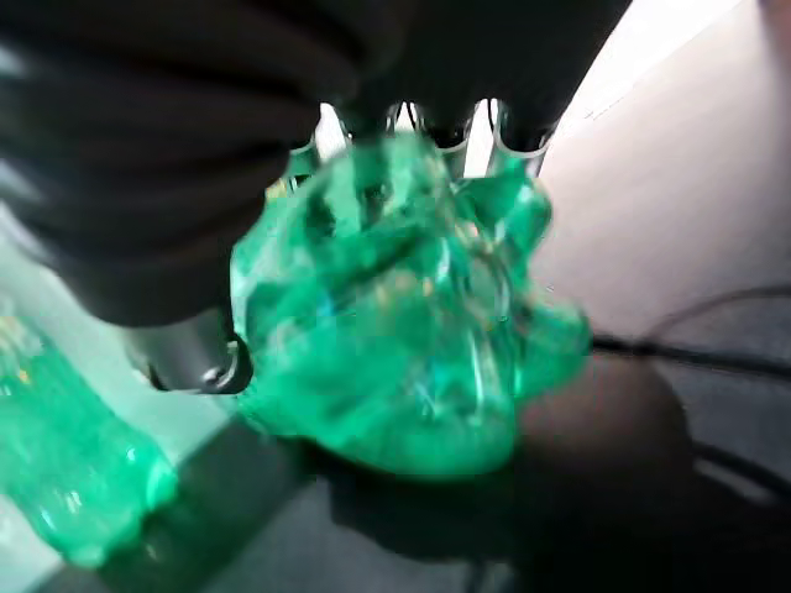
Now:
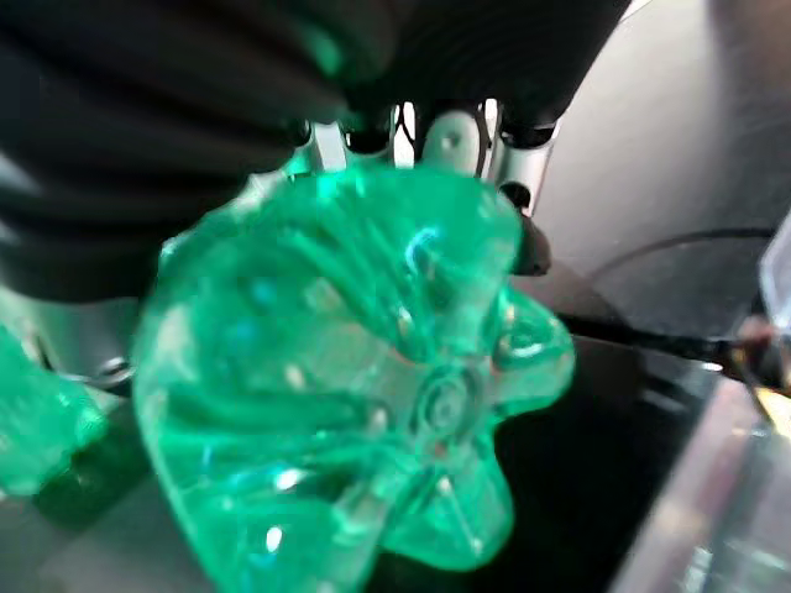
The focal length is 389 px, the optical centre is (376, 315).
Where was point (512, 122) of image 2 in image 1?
on the gripper
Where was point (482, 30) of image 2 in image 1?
on the gripper
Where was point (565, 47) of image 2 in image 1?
on the gripper
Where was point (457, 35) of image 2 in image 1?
on the gripper
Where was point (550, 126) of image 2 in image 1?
on the gripper
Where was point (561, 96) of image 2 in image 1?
on the gripper
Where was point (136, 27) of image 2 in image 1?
on the gripper
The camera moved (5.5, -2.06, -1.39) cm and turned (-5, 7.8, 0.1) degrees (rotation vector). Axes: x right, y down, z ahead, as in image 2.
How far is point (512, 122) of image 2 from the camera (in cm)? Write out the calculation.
Same point in image 1: it moves with the camera, so can't triangulate
Estimated depth ≈ 10.2 cm
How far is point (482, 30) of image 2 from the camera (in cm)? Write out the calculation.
Same point in image 1: it moves with the camera, so can't triangulate
Estimated depth ≈ 6.4 cm
